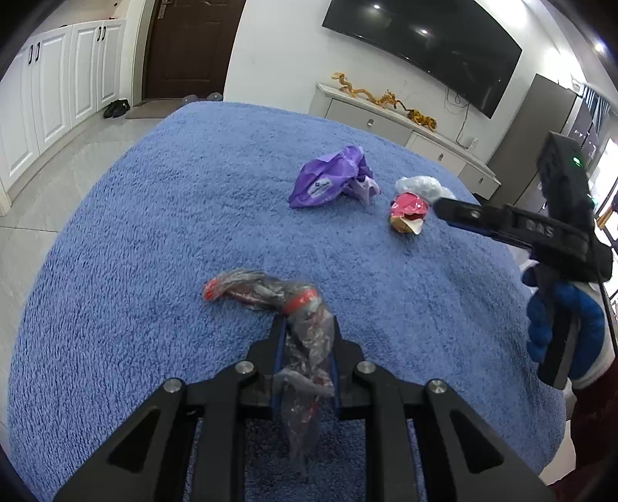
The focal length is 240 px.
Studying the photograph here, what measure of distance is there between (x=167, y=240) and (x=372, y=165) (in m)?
0.278

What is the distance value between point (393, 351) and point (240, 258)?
11.5 cm

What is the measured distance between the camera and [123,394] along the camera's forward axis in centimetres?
7.7

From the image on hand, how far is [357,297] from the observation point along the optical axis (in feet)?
0.506

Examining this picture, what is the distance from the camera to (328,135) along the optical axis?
33.6 cm

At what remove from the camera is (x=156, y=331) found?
0.342ft

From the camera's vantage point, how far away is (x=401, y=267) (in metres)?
0.187

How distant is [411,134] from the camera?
1288mm

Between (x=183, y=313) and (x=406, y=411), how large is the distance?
11.7 centimetres

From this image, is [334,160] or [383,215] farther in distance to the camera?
[383,215]

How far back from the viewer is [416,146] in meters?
1.368

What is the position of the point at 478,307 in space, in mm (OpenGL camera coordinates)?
(171, -47, -186)

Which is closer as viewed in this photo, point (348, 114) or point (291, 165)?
point (291, 165)

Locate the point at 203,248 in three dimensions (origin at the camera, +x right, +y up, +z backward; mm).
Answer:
(-67, 8, -145)

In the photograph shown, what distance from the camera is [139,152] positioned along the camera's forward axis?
19.4cm

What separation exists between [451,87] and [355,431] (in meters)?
2.020

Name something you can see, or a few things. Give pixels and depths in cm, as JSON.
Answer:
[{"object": "blue shaggy rug", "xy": [154, 231], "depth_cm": 14.1}]

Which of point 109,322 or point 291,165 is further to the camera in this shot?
point 291,165
